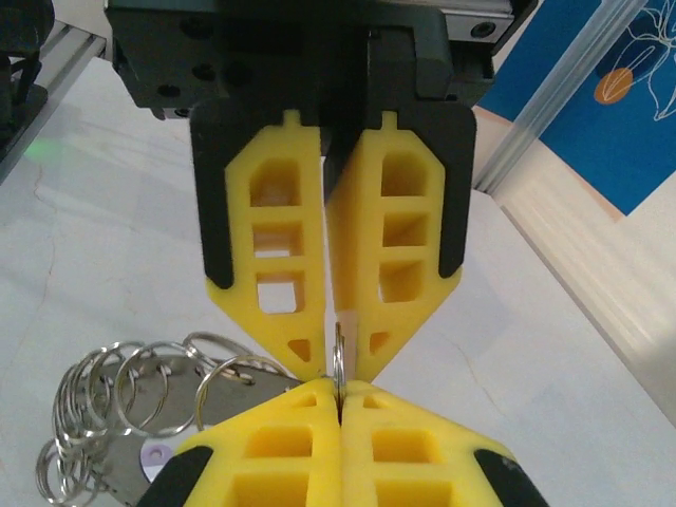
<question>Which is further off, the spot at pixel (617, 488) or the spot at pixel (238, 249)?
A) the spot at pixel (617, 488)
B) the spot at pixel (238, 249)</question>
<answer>A</answer>
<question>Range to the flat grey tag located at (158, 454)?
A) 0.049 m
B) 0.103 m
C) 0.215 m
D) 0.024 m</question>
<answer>C</answer>
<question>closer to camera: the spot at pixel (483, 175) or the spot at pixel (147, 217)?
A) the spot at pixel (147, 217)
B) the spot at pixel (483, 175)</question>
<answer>A</answer>
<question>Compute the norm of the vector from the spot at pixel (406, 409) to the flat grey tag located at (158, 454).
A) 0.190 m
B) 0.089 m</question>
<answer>A</answer>
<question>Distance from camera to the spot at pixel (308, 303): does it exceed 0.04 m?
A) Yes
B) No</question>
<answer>A</answer>
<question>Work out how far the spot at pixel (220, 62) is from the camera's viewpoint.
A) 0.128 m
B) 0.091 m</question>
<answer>B</answer>
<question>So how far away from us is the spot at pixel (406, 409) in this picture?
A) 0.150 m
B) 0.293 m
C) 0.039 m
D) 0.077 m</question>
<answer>D</answer>
